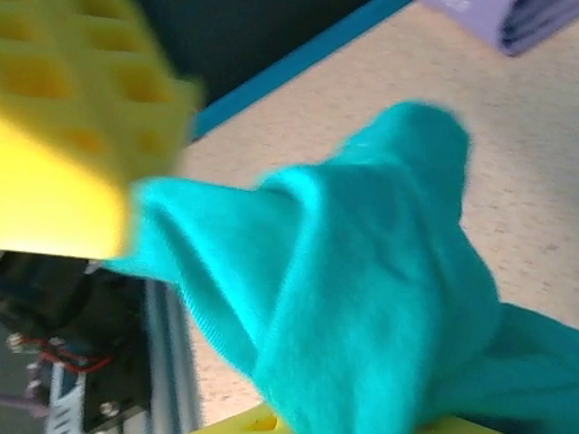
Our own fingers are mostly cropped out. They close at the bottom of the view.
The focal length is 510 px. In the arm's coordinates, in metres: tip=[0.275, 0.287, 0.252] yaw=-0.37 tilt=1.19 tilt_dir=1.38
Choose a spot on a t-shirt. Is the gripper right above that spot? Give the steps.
T-shirt: at (357, 306)
Going straight down, the gripper lands at: (340, 422)
Offset right in the image ≈ 0.015 m
Offset up in the image ≈ 0.007 m
Image right, in the arm's axes = (cos(yaw), sin(yaw)) = (cos(-0.37), sin(-0.37)) = (0.932, -0.362)
Image up, in the arm's axes = (-sin(yaw), cos(yaw)) = (0.362, 0.932)
Move = offset right × image right + offset up × image up = 0.015 × (0.932, -0.362) + 0.007 × (0.362, 0.932) = (0.017, 0.001) m
New position = tip + move = (0.275, 0.287) + (0.017, 0.001) = (0.292, 0.288) m
Length of the move = √(0.017² + 0.001²) = 0.017 m
Lined up (within 0.02 m)? 0.017 < 0.02, so yes
